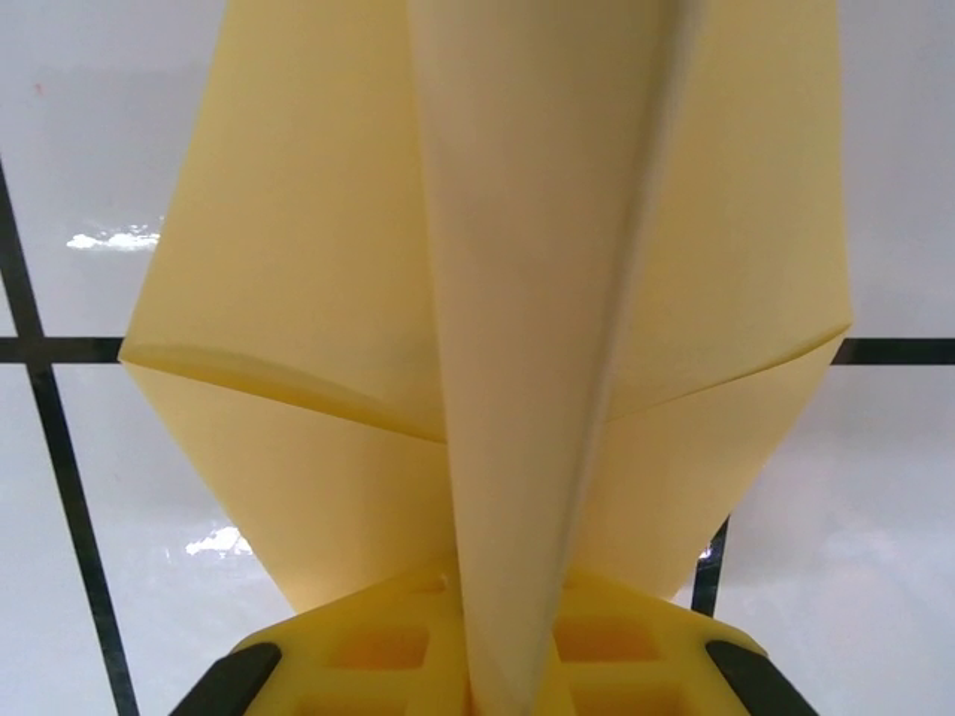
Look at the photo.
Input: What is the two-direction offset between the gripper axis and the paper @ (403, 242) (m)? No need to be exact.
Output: 0.01 meters left, 0.05 meters up
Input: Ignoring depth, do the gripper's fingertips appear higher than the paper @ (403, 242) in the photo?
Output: no
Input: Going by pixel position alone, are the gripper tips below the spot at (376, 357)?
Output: yes
